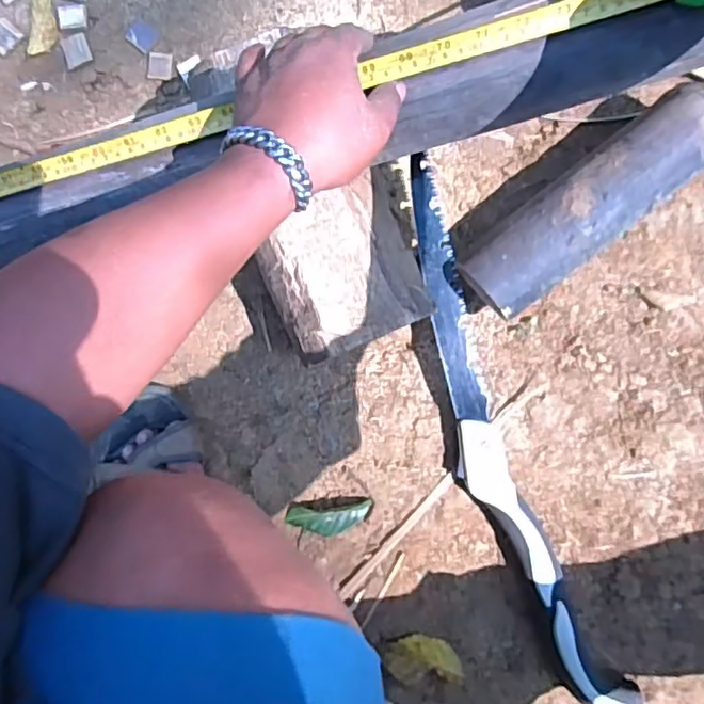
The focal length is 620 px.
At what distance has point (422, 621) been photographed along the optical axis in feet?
2.211

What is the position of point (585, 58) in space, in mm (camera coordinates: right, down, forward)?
(153, -196, 404)

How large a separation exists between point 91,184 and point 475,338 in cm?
40.1

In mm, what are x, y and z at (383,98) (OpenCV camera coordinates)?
(19, -161, 377)

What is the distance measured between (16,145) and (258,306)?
0.307m

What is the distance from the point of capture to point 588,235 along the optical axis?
57.2cm

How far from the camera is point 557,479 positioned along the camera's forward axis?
668mm

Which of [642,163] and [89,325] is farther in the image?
[642,163]

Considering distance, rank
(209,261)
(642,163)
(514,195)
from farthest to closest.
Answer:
1. (514,195)
2. (642,163)
3. (209,261)

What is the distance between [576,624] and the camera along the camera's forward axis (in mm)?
673

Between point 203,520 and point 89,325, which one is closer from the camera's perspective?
point 203,520

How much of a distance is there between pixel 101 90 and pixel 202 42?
0.117m

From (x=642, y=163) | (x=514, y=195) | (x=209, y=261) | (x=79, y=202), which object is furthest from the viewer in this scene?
(x=514, y=195)

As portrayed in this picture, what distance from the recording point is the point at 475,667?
0.681m

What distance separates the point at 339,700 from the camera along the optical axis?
0.684 feet

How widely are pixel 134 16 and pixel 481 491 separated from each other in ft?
1.957

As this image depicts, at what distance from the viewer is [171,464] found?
607mm

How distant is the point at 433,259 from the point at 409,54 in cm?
24.1

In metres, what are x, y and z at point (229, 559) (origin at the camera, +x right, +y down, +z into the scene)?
(-0.041, 0.066, 0.210)

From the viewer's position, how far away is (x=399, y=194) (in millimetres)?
633

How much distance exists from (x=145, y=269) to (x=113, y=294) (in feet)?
0.070

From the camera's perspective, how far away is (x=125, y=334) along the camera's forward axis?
0.889 ft

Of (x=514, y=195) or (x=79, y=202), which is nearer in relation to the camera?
(x=79, y=202)
